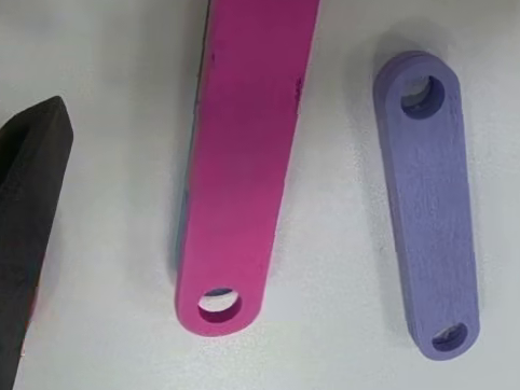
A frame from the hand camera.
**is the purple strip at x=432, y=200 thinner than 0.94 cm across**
no

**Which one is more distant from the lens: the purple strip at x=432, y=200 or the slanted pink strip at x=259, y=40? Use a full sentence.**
In this photo, of the purple strip at x=432, y=200 and the slanted pink strip at x=259, y=40, the more distant one is the purple strip.

